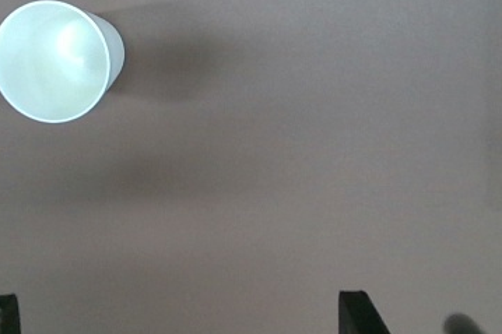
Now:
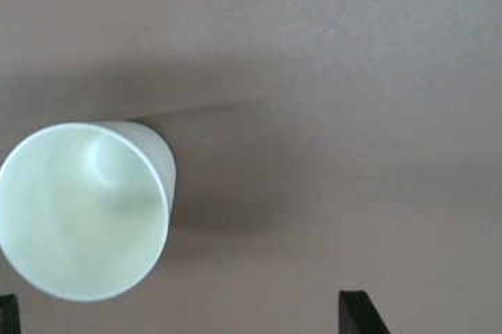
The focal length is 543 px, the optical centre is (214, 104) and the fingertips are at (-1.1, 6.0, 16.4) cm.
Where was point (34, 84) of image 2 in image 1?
out of view
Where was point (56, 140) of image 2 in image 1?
[38, 18]
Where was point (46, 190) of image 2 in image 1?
[30, 60]
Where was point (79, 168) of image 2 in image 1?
[53, 48]
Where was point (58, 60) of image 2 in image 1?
out of view
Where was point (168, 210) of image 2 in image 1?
[114, 72]
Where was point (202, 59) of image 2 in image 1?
out of view
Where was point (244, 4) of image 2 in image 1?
out of view
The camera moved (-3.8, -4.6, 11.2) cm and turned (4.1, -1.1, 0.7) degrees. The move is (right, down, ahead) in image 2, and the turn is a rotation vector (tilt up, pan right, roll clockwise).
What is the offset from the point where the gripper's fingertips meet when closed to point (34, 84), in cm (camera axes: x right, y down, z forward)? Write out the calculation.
Same point in image 1: out of view, so can't triangulate
Estimated depth ≈ 30.6 cm
Right of the camera = (x - centre x) · depth / focal length = (34 - 214) · 30.6 / 543 = -10.1 cm
Down from the camera = (y - centre y) · depth / focal length = (84 - 104) · 30.6 / 543 = -1.1 cm
Offset = (right, down, depth) - fingertips = (-10.1, -1.1, 30.6) - (-1.1, 6.0, 16.4) = (-9.0, -7.1, 14.2) cm
Would closing now pinch that exact spot? no
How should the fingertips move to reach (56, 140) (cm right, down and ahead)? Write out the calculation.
Same point in image 1: (38, 18)
Lens distortion: small
Corrected for the turn = (38, 18) rotated by (-4.1, 1.1, -0.7) degrees = (50, 60)
Parallax in y = 60 - 140 = -80 px
Pixels from centre = 60 - 104 = -44 px
Depth = (focal length · move down - pixels from centre · move ahead) / parallax = (543 · (-4.6) - (-44) · 11.2) / (-80) = (-2497.8 - (-492.8)) / (-80) = -2005 / (-80) = 25.1 cm
Right of the camera = (x - centre x) · depth / focal length = (56 - 214) · 25.1 / 543 = -7.3 cm
Down from the camera = (y - centre y) · depth / focal length = (140 - 104) · 25.1 / 543 = 1.7 cm
Offset = (right, down, depth) - fingertips = (-7.3, 1.7, 25.1) - (-1.1, 6.0, 16.4) = (-6.2, -4.3, 8.7) cm
Would closing now pinch that exact spot? no
